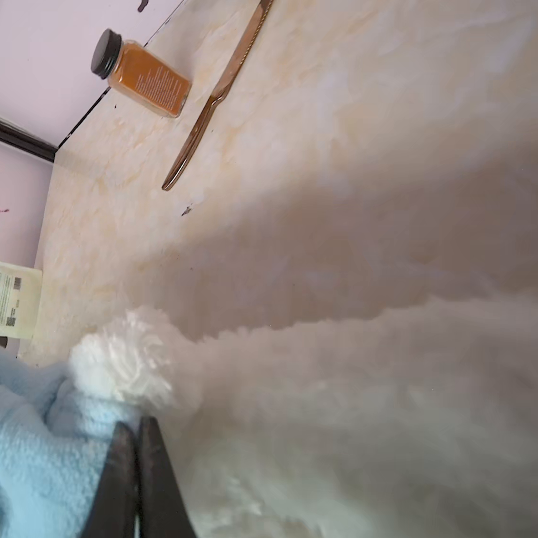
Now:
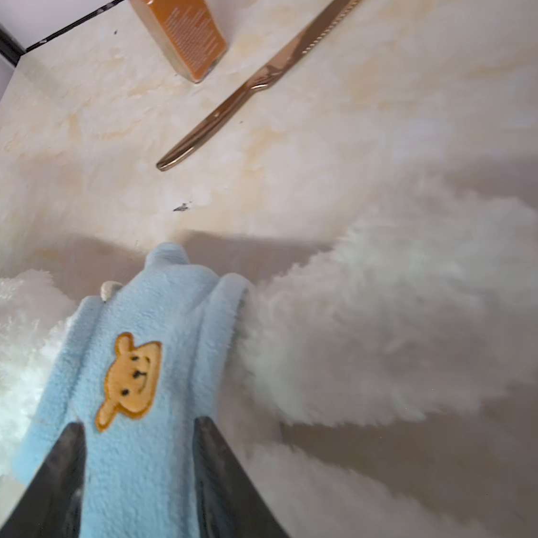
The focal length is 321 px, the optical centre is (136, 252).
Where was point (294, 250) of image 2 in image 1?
[268, 204]
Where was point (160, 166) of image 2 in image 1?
[165, 187]
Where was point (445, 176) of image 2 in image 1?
[352, 105]
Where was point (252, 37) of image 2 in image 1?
[206, 68]
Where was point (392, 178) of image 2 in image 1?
[319, 123]
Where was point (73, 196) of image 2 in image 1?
[112, 238]
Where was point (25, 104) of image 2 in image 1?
[66, 186]
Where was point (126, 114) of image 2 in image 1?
[135, 161]
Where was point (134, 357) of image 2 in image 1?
moved
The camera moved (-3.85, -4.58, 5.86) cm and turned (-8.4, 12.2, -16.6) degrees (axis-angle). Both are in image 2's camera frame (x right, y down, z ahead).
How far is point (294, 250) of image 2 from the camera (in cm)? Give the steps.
In image 1: (268, 204)
Lens distortion: small
Corrected for the turn = (268, 204) rotated by (8.4, -12.2, 16.6) degrees = (211, 189)
Disparity in x = 211 − 294 = -83 px
Pixels from centre = 211 − 136 = 75 px
Depth = (focal length × move right − pixels from centre × move ahead) / disparity = (321 × (-3.85) − 75 × 5.86) / (-83) = (-1235.85 − 439.5) / (-83) = -1675.35 / (-83) = 20.2 cm
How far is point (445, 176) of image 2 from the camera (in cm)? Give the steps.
In image 1: (352, 105)
Lens distortion: small, but non-square pixels can throw off triangulation
Estimated depth ≈ 16.1 cm
